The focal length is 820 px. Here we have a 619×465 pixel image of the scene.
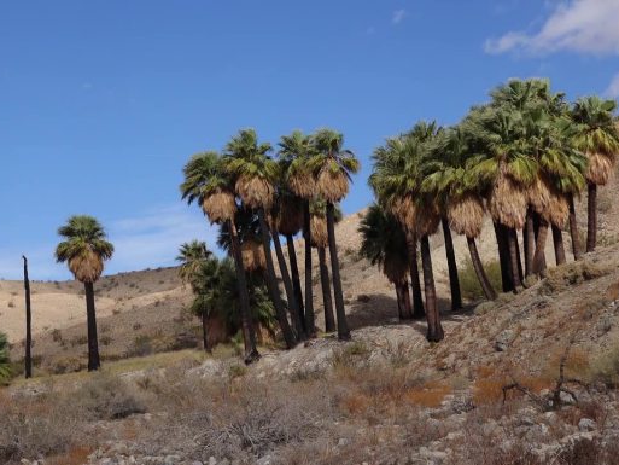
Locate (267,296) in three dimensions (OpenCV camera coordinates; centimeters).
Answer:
(-280, 423, 5393)

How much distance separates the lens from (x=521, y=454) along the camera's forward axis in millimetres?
12495

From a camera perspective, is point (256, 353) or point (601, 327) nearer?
point (601, 327)

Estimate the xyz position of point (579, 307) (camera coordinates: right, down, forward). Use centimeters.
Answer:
(990, 274, 3033)

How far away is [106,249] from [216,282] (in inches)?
314

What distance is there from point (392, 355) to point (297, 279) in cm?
1664

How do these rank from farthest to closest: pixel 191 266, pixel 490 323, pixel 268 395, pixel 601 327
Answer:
1. pixel 191 266
2. pixel 490 323
3. pixel 601 327
4. pixel 268 395

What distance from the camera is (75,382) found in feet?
152

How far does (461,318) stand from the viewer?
4483cm

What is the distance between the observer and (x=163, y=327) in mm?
78755

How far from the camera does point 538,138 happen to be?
38321 millimetres

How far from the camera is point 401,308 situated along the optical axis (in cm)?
5425

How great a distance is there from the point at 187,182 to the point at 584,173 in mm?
21746

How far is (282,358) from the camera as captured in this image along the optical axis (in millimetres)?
42822

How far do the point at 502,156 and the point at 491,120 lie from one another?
225 cm

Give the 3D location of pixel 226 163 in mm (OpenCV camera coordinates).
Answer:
(-4717, -3896, 46100)

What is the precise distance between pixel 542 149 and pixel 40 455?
26.7m

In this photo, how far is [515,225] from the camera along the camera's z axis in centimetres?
3667

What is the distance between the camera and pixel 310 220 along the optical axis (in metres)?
52.7

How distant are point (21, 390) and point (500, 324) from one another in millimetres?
25302

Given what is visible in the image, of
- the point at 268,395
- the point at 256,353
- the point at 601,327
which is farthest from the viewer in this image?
the point at 256,353

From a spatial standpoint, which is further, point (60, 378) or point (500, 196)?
point (60, 378)

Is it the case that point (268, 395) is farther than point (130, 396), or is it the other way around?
point (130, 396)
